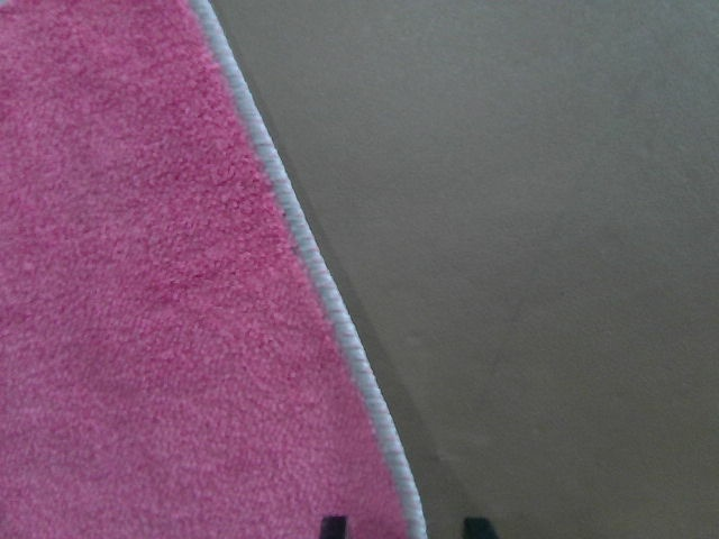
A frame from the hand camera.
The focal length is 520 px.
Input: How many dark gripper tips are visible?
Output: Two gripper tips
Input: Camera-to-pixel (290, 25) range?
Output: ~6.7 in.
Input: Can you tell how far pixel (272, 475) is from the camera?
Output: ~6.2 in.
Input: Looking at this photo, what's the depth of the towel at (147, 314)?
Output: ~6.5 in.
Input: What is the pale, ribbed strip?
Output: It is the stitched edging of the fuzzy pink fabric.
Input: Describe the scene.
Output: A fuzzy pink piece of fabric, like a towel or mat, with a pale stitched border covers the left side of the view. It lies on a plain grey-brown surface that fills the right side. The dark tips of the gripper just show at the bottom edge.
